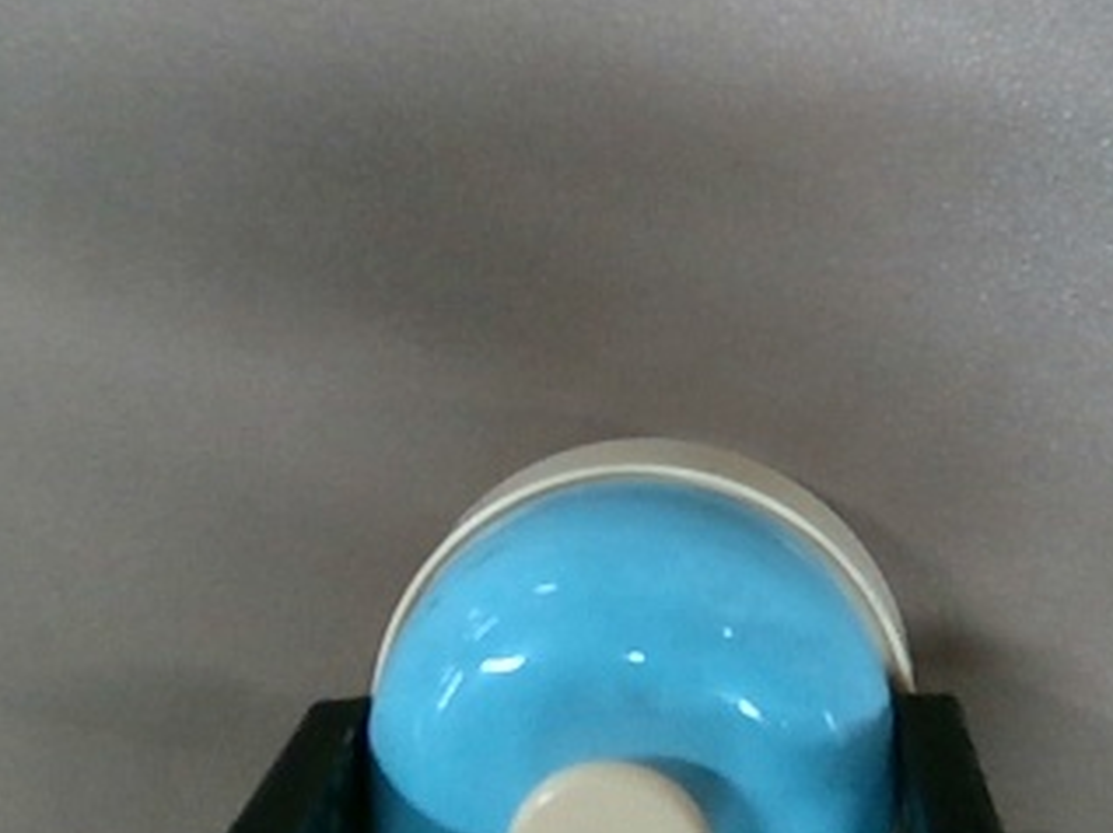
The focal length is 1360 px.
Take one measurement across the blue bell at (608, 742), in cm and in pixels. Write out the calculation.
Physical size ~ 5.4 cm
Endpoints: (372, 742), (890, 742)
Size in the image = 890 - 372 = 518 px
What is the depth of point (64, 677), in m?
0.169
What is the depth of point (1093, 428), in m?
0.159
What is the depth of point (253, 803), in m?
0.131
